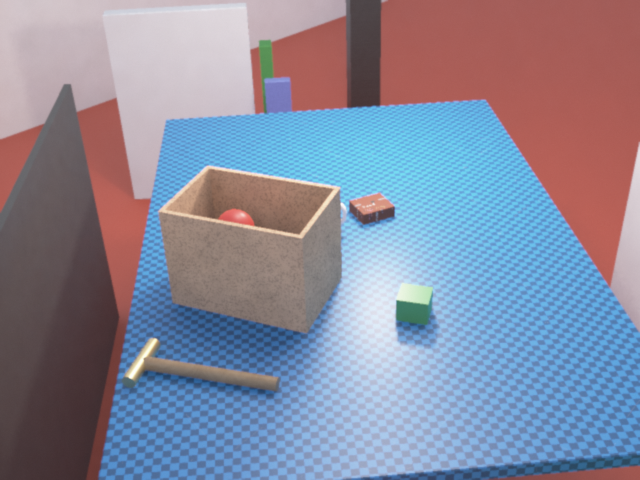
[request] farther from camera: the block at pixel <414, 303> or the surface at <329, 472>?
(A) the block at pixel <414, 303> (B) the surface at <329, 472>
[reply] A
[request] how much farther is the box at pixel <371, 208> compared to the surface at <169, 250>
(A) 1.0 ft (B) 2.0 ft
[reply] A
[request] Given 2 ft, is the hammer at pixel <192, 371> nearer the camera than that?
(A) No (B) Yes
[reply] A
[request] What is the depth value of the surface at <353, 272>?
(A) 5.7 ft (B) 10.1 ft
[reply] A
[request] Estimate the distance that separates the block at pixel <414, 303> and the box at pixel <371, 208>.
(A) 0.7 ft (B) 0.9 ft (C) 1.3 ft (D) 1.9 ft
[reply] C
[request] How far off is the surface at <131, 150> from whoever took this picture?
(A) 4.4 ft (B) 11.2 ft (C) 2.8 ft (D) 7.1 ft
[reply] B
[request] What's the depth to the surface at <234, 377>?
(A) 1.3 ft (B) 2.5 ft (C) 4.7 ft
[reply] C
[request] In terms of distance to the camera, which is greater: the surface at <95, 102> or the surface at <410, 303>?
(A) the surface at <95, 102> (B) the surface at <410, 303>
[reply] A
